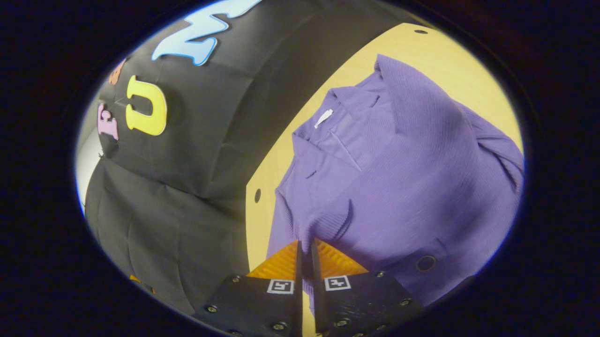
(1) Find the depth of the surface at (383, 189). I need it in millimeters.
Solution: The depth is 144mm.
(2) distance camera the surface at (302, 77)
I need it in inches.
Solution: About 14.1in.
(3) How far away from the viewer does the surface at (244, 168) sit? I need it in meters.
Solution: About 0.636m.
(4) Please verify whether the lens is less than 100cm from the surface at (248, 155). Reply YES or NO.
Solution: YES
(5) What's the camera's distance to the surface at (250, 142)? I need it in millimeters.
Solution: It's about 526mm away.
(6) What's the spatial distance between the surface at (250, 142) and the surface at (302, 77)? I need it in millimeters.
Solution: 315mm or so.
